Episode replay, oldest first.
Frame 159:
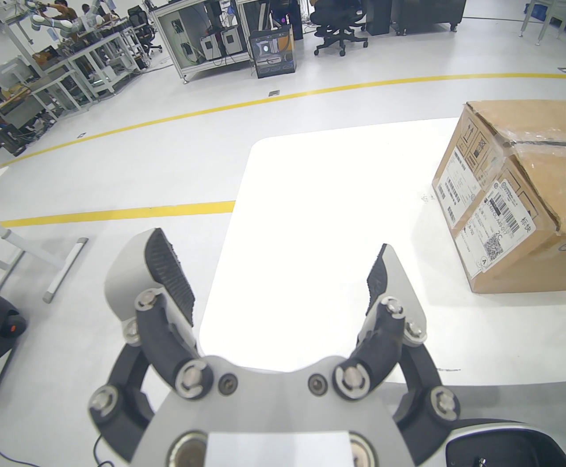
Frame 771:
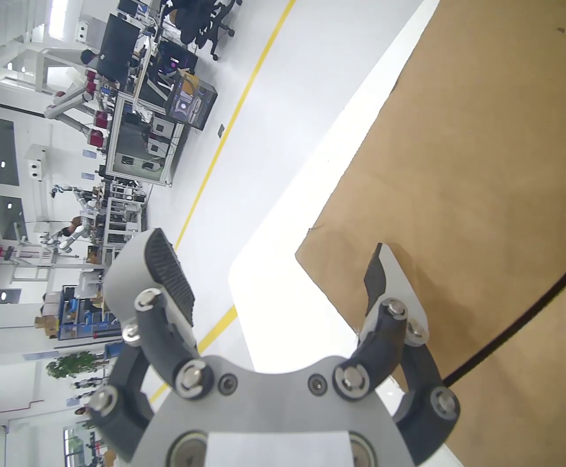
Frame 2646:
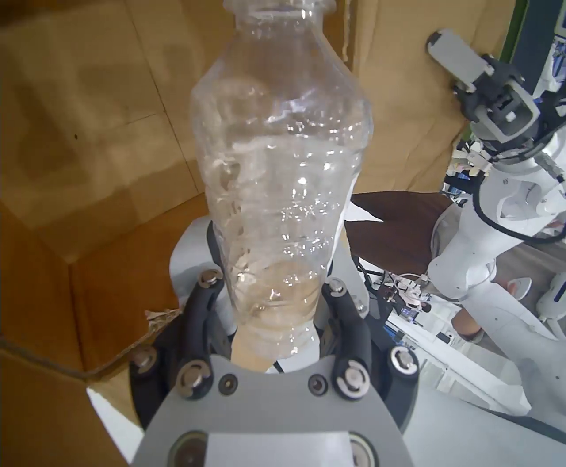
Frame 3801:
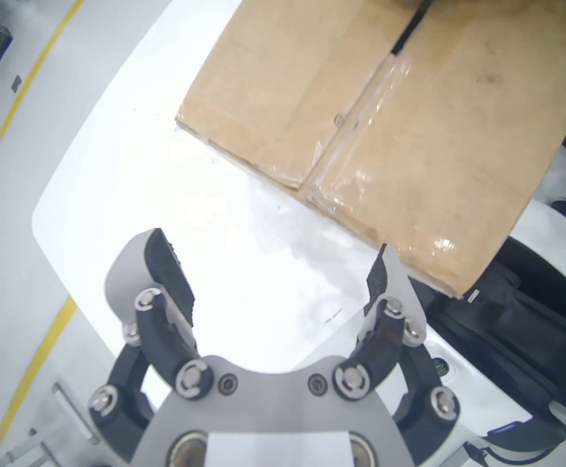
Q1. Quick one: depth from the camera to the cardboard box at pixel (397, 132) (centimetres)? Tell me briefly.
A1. Estimated at 12.9 centimetres.

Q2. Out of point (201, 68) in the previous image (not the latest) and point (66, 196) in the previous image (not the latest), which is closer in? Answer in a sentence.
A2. The nearer one is point (66, 196) in the previous image (not the latest).

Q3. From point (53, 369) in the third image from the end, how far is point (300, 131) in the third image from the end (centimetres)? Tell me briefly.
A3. Looks like 650.0 centimetres.

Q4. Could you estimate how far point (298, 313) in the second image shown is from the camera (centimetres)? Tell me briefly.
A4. About 38.5 centimetres from the camera.

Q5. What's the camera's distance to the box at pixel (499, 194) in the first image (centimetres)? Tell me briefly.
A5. Close to 24.4 centimetres.

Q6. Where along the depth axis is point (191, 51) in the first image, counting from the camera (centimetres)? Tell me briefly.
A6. 271.8 centimetres.

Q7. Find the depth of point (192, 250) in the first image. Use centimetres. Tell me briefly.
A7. 124.0 centimetres from the camera.

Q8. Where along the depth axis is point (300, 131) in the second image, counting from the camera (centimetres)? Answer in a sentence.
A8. It's about 131.2 centimetres away.

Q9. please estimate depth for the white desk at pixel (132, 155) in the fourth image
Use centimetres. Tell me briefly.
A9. About 37.1 centimetres from the camera.

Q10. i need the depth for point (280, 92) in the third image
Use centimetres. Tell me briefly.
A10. Around 6.1 centimetres.

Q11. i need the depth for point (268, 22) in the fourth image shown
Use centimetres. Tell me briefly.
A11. Estimated at 14.7 centimetres.

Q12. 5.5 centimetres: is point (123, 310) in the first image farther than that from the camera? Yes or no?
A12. Yes.

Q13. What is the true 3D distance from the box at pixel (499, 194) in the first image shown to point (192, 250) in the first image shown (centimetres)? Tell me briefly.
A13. 126.2 centimetres or so.

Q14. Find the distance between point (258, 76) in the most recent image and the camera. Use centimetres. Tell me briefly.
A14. About 14.9 centimetres from the camera.

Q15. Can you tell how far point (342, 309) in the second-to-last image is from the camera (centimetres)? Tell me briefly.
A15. Maybe 7.9 centimetres.

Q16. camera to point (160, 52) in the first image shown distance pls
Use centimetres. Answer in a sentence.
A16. The camera is 449.3 centimetres from point (160, 52) in the first image shown.

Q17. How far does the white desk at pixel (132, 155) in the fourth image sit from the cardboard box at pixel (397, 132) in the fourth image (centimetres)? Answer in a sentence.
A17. They're about 42.0 centimetres apart.

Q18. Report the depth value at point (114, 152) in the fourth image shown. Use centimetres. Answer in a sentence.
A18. Its depth is about 38.1 centimetres.

